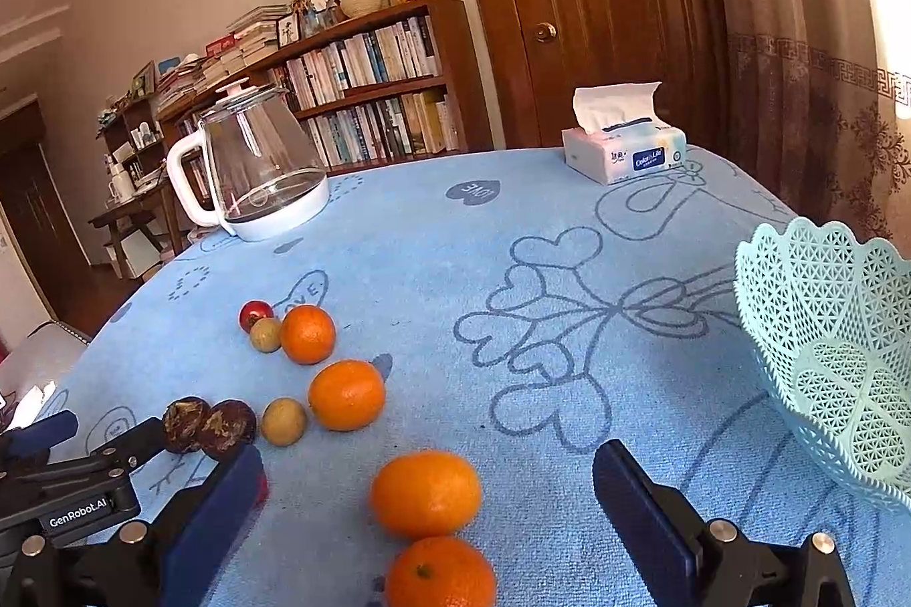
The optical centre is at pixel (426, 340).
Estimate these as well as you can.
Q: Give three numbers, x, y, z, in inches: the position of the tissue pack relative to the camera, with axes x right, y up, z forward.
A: (8.2, 7.9, 14.5)
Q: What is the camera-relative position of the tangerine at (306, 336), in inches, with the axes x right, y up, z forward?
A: (-2.9, -0.2, 10.1)
